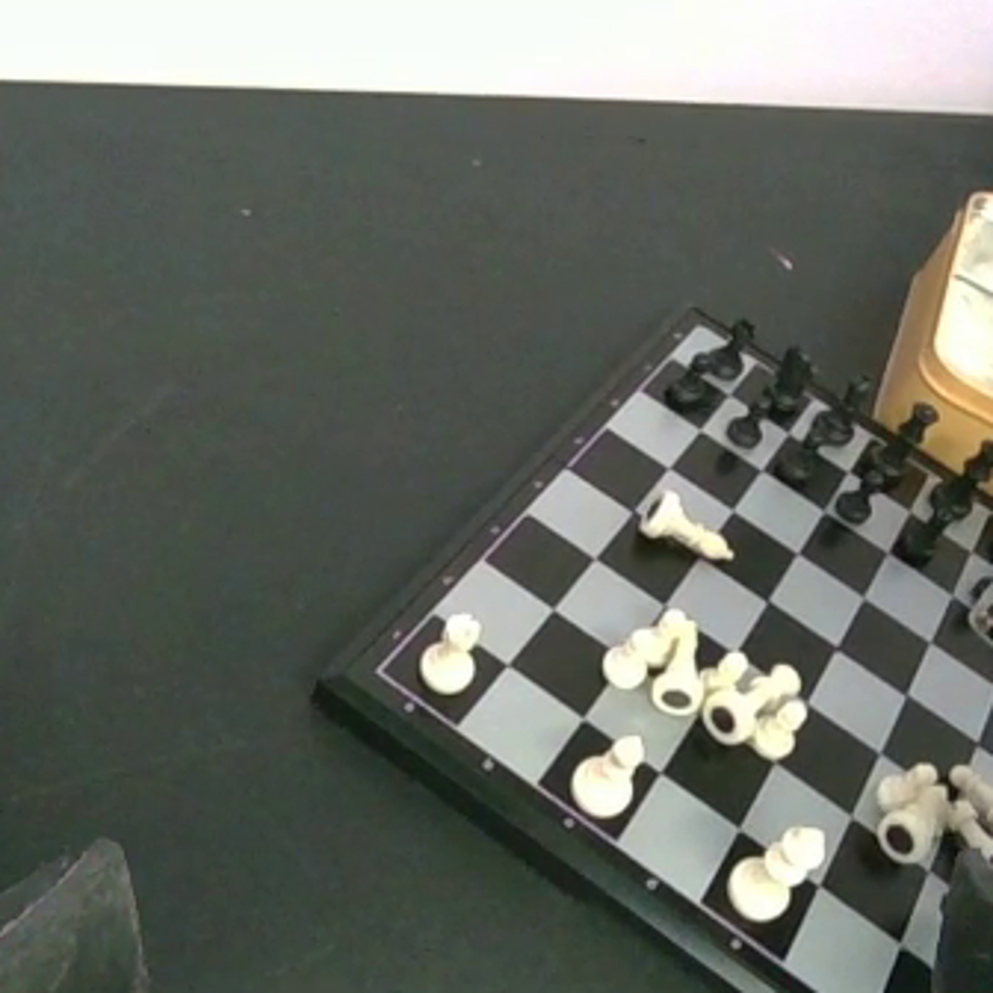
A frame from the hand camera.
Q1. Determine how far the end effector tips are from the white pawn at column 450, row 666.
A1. roughly 29 centimetres

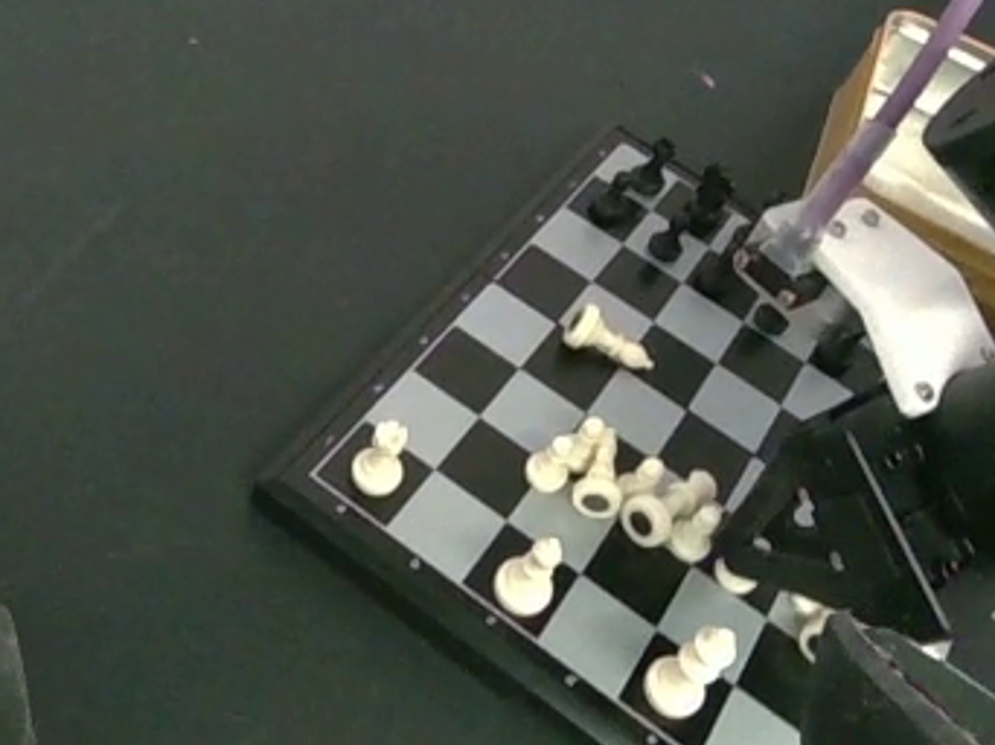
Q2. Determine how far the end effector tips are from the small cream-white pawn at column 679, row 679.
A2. roughly 30 centimetres

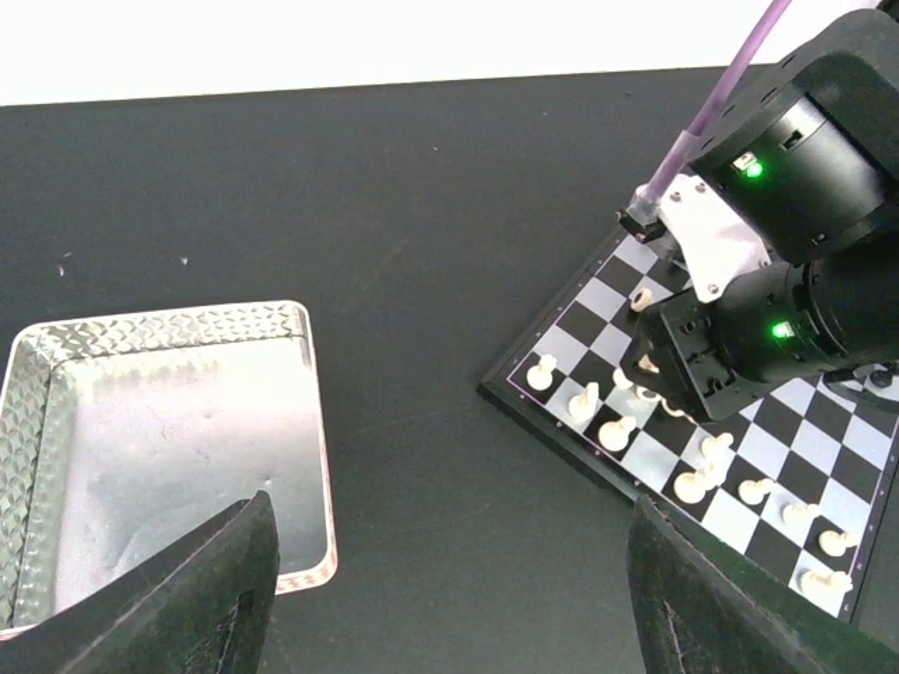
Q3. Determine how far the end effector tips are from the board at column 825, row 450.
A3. roughly 41 centimetres

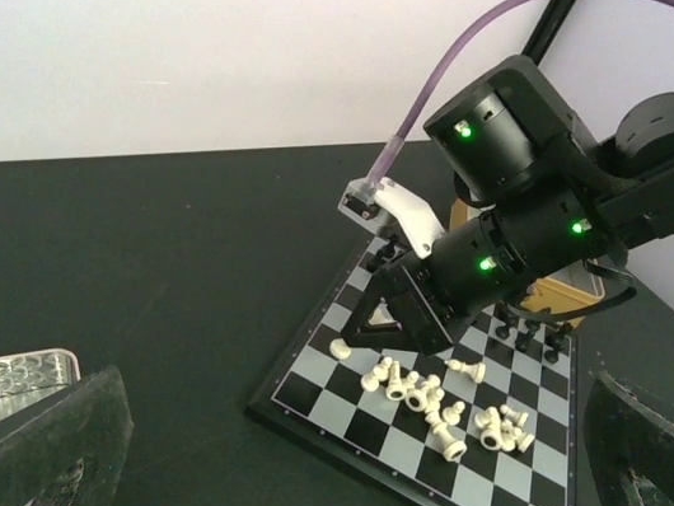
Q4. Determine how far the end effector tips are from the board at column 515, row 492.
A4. roughly 37 centimetres

